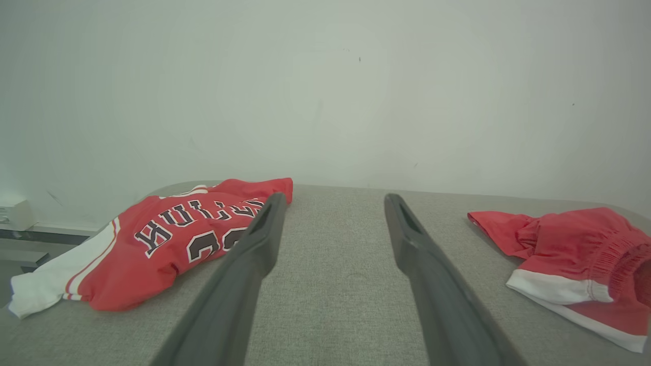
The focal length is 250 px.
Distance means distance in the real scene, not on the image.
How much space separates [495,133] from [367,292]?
1.977 feet

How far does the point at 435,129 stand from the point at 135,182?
81.6cm

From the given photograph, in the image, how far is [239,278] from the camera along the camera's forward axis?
0.069m

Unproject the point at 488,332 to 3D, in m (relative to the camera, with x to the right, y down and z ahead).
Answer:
(0.035, 0.033, 0.051)

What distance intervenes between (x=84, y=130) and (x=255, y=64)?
1.594 ft

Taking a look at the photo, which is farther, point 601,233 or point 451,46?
point 451,46

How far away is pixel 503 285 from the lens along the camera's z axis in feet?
0.867

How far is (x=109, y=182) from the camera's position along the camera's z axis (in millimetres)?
671

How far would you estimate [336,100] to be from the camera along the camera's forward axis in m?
0.600

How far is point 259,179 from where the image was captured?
0.672m

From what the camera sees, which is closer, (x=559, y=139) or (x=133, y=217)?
(x=133, y=217)

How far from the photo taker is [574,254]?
24.8 cm

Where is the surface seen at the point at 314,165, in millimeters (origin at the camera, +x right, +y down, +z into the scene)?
(-29, -28, 660)

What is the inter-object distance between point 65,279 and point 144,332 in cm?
11.0

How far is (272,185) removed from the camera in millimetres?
378

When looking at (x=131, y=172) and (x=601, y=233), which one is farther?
(x=131, y=172)

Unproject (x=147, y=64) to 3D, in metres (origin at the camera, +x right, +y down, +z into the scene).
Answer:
(-0.414, -0.261, 0.565)

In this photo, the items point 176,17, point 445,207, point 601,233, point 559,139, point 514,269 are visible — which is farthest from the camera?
point 559,139

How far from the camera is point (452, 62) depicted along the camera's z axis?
1.882ft

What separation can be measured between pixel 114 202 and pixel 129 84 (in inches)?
13.60

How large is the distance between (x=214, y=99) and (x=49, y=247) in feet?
2.292

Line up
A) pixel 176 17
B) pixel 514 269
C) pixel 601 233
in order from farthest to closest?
pixel 176 17, pixel 514 269, pixel 601 233

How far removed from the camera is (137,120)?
61.1 centimetres
